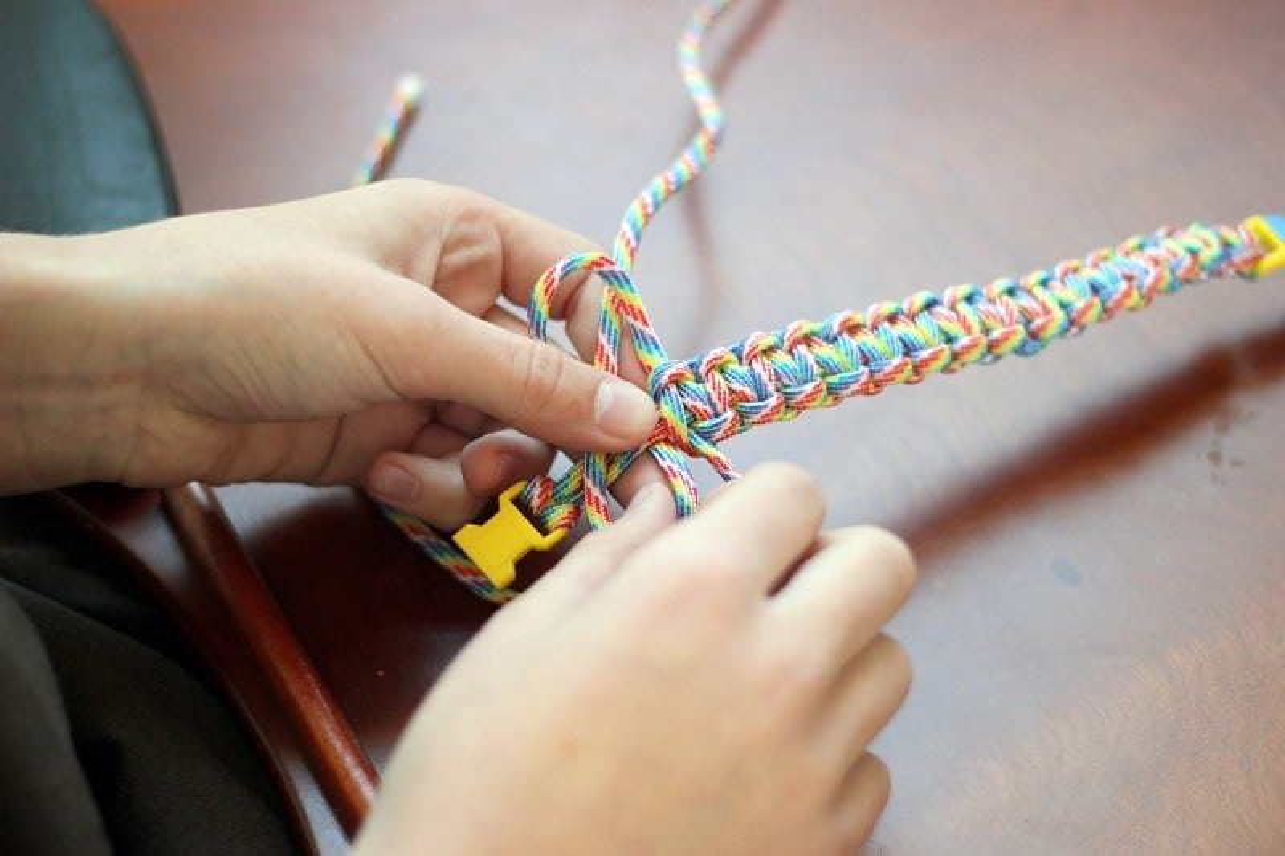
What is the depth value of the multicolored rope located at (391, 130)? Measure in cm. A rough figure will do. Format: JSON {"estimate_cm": 44}
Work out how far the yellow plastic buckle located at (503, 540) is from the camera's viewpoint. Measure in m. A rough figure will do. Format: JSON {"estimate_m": 0.34}
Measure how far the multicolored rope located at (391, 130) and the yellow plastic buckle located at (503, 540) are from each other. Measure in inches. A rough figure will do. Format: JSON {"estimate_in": 6}
